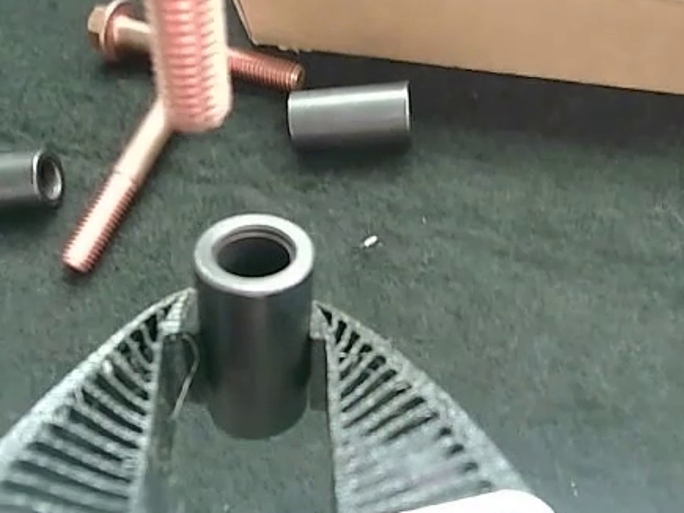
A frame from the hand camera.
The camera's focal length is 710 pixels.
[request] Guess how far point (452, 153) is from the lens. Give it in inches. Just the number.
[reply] 8.2
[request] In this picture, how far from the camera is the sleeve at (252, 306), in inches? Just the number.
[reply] 4.3
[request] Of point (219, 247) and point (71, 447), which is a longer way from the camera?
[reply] point (219, 247)
